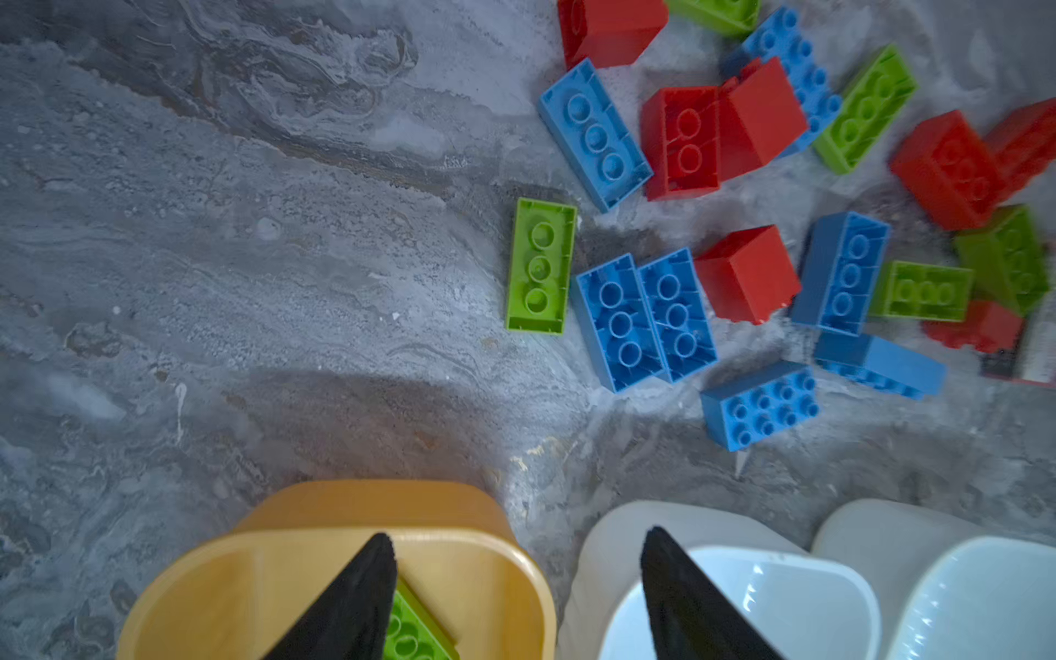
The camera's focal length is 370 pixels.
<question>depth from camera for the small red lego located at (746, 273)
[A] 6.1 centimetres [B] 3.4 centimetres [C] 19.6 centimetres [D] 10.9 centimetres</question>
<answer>C</answer>
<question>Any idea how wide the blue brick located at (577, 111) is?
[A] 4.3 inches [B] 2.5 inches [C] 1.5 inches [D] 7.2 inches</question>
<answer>C</answer>
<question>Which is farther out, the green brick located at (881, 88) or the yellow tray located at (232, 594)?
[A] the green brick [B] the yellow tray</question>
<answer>A</answer>
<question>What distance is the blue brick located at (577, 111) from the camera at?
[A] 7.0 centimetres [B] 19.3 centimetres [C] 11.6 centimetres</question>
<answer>B</answer>
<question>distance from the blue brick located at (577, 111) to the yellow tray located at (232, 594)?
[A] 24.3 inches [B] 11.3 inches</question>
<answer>B</answer>
